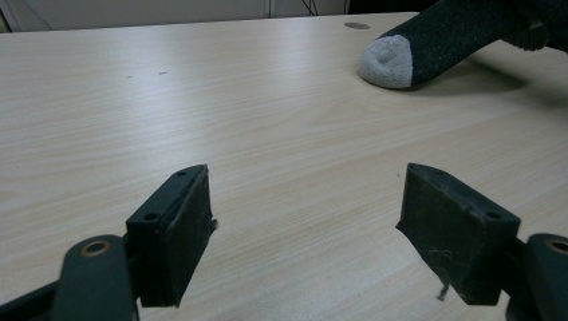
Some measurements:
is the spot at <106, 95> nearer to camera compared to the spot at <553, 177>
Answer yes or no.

no

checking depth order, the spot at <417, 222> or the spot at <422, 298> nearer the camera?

the spot at <417, 222>

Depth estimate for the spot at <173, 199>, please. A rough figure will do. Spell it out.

seven centimetres

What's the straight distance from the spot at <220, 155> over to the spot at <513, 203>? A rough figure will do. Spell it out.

nineteen centimetres

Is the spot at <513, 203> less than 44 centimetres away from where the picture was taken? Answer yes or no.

yes

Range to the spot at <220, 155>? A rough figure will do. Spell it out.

twenty centimetres

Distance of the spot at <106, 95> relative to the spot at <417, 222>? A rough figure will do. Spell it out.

twenty-seven centimetres

